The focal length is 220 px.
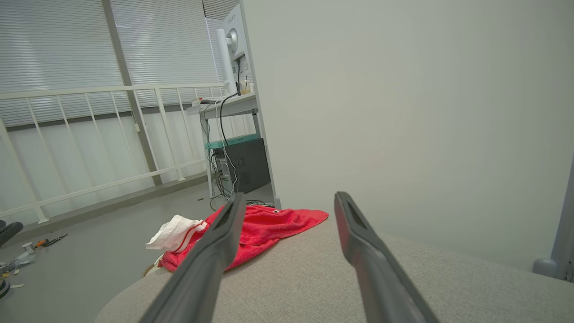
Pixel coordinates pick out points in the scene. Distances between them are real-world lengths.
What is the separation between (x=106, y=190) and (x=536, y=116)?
9.669ft

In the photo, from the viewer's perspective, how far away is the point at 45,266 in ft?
4.801

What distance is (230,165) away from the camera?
6.064 ft

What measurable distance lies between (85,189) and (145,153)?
62.2 centimetres

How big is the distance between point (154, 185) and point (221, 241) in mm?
2808

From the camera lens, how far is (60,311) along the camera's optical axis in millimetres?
1038

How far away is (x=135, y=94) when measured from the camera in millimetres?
2153

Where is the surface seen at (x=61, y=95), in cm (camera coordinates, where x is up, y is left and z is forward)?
(56.6, 194.8, 184.7)

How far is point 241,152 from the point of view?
75.06 inches

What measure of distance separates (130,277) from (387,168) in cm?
143.9

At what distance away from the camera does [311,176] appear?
0.891 m

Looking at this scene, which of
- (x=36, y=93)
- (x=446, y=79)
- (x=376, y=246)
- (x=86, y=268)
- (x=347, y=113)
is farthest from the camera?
(x=36, y=93)

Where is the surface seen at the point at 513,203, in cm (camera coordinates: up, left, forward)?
(-9.3, -49.3, 46.3)

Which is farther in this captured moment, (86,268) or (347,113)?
(86,268)

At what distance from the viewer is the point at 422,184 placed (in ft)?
1.948

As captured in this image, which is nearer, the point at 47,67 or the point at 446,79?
the point at 446,79

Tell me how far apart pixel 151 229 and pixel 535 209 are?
204.7 centimetres

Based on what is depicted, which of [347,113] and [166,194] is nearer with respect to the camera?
[347,113]

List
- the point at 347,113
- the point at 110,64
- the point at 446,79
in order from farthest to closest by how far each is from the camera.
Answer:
the point at 110,64 > the point at 347,113 > the point at 446,79

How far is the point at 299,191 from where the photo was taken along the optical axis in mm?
969

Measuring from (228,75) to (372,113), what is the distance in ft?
3.019

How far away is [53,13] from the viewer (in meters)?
1.698

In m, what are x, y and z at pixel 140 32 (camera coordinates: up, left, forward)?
(1.250, 1.416, 2.104)
